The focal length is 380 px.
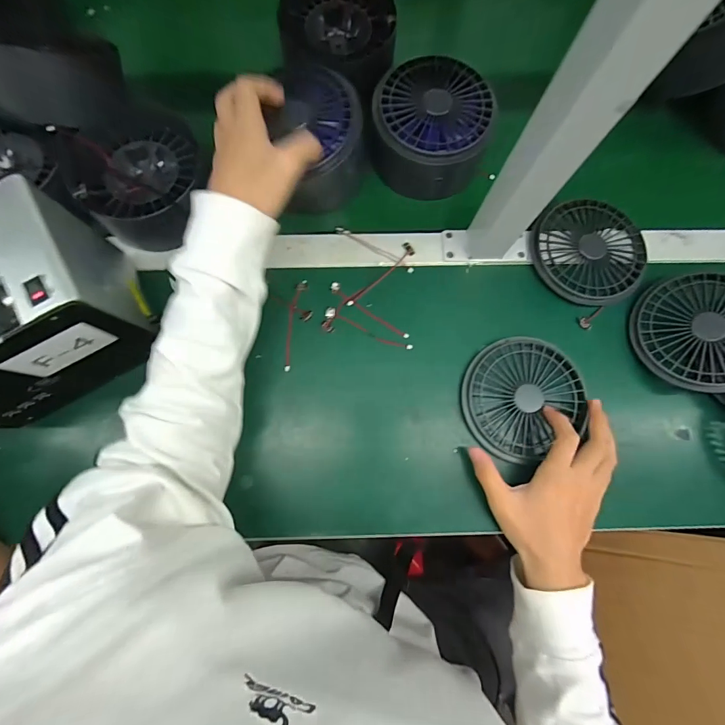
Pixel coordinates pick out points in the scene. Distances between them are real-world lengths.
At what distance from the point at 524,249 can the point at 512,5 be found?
432 millimetres

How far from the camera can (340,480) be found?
0.413m

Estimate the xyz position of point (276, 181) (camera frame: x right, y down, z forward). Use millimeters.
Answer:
(-71, -150, 315)

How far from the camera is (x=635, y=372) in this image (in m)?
0.465

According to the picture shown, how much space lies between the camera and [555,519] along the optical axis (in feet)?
1.166

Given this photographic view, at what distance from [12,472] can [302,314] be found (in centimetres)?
36.7

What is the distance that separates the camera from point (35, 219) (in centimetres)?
29.6

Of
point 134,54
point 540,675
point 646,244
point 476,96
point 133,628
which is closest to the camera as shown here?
point 133,628

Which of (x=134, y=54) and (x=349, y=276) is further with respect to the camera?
(x=134, y=54)

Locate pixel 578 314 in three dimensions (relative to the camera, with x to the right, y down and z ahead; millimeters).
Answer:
(247, -55, 435)

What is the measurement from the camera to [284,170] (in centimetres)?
31.1

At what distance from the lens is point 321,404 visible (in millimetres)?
423

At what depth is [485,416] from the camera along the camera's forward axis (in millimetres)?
406

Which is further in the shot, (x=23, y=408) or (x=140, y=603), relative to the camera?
(x=23, y=408)

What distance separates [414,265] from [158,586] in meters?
0.380

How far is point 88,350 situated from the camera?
13.56 inches

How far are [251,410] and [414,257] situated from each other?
10.09 inches

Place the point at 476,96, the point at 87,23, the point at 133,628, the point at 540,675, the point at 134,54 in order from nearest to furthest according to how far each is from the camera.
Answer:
1. the point at 133,628
2. the point at 540,675
3. the point at 476,96
4. the point at 87,23
5. the point at 134,54

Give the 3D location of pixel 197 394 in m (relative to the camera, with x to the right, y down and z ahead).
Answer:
(-0.137, 0.026, 0.315)

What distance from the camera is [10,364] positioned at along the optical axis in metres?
0.304

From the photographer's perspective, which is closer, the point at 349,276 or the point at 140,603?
the point at 140,603

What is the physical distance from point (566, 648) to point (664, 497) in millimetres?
256

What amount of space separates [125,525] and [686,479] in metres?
0.581
